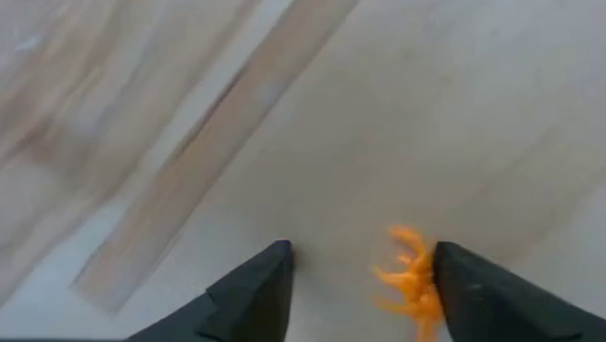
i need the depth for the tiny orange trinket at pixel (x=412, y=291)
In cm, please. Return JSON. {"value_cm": 10.5}
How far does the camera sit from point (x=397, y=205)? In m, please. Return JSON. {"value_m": 0.101}
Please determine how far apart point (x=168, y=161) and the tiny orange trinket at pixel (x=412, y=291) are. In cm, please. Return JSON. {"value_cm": 7.3}
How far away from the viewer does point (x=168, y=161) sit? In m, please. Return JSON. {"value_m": 0.108}
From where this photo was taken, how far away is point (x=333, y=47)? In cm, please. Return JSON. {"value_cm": 9.6}
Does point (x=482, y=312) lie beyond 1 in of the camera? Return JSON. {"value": true}
